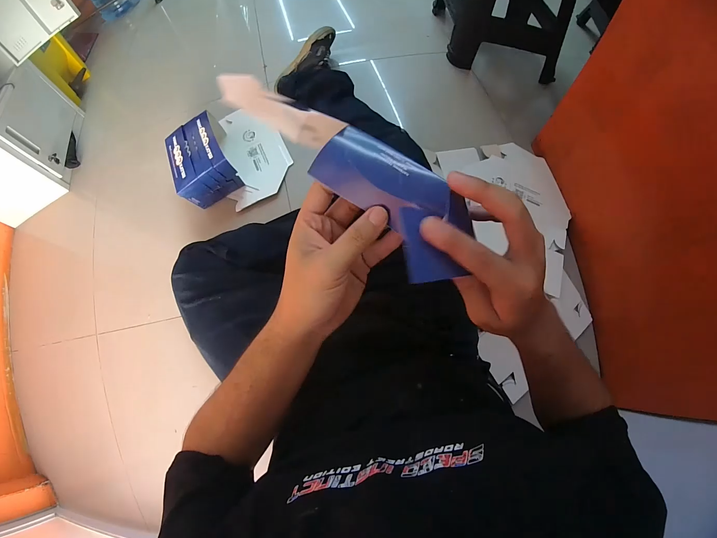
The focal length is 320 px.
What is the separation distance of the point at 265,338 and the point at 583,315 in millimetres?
707

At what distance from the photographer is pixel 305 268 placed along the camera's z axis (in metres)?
0.234

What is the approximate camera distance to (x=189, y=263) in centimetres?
52.0

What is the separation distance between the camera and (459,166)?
2.278 feet

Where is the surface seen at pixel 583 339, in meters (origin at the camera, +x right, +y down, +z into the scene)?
(0.536, 0.166, 0.602)

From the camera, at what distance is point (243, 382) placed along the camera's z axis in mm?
258

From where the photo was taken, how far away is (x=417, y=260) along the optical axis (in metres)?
0.194

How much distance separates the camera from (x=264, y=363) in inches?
9.87

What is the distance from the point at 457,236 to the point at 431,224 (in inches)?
0.73

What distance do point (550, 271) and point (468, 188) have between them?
52.8 centimetres

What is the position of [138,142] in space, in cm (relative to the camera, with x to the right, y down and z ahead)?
(-69.8, -40.8, 78.1)

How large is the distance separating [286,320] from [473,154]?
651 millimetres

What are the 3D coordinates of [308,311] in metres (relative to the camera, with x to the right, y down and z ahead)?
(-0.037, 0.031, 0.235)

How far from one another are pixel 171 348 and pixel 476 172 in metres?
0.835

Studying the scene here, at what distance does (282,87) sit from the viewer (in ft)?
2.139

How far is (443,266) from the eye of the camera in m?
0.198

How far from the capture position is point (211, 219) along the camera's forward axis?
0.676 meters
